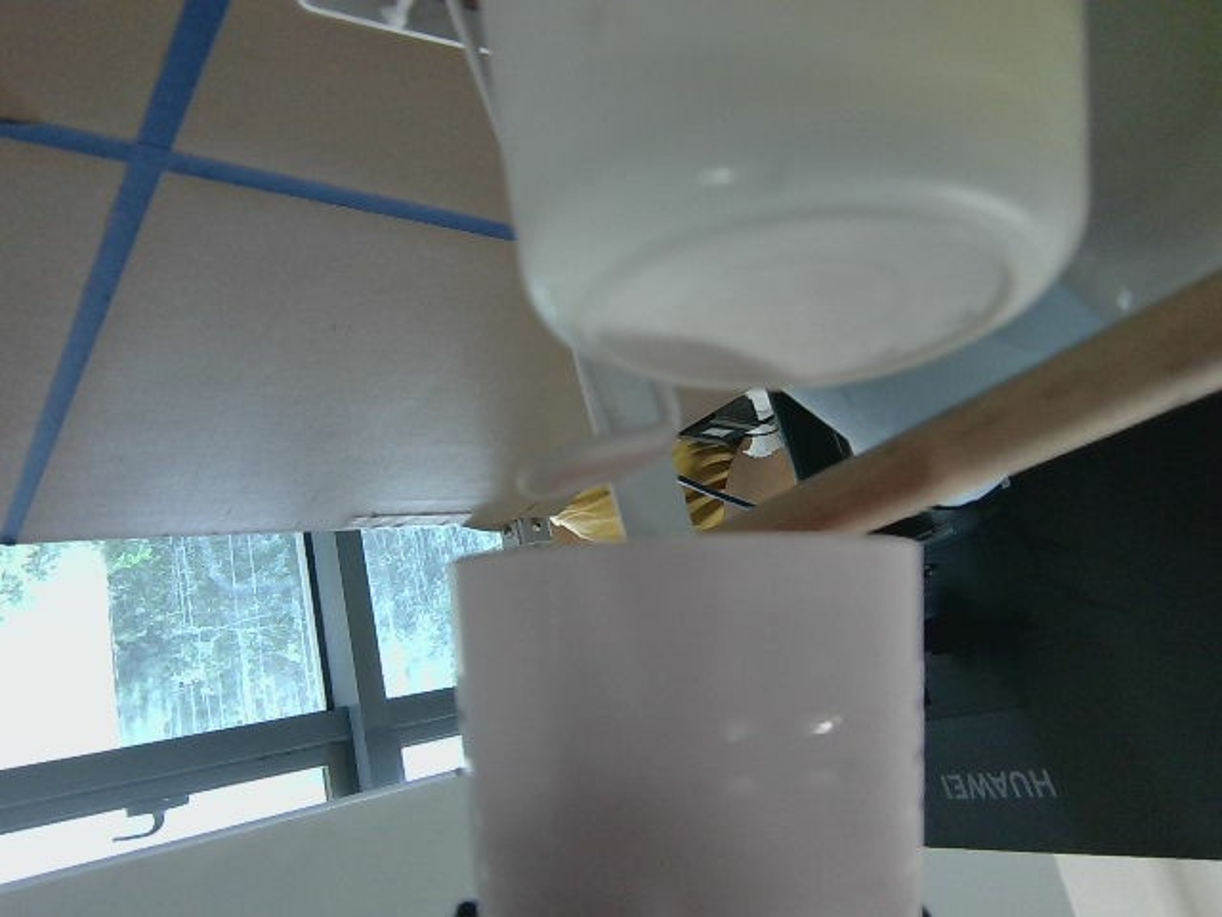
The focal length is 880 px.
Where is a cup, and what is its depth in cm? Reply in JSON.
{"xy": [694, 717], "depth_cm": 9.1}
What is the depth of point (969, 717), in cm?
64.1
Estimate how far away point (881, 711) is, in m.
0.10
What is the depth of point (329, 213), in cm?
32.0
